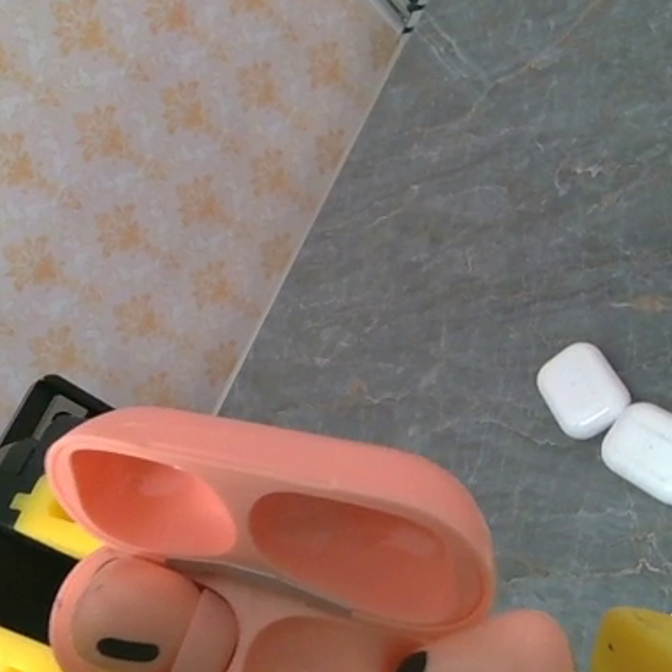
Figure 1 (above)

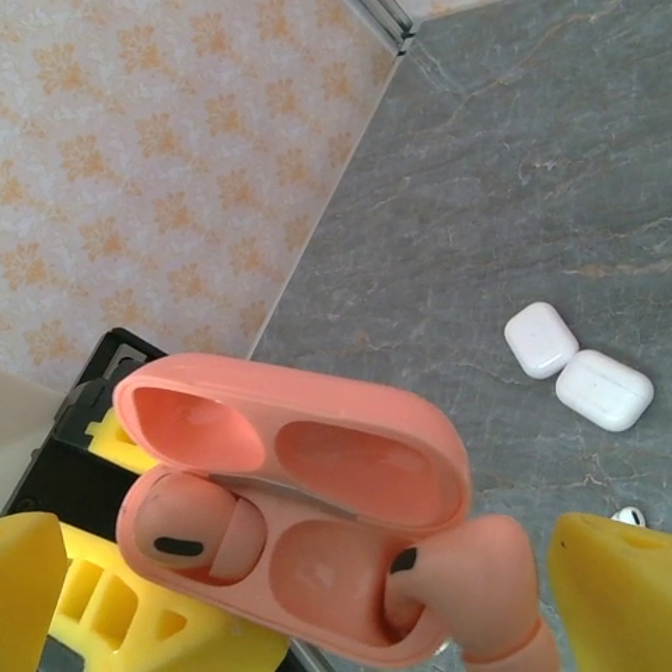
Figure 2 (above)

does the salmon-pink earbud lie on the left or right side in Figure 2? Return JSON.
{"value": "left"}
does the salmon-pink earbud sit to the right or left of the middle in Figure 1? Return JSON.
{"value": "left"}
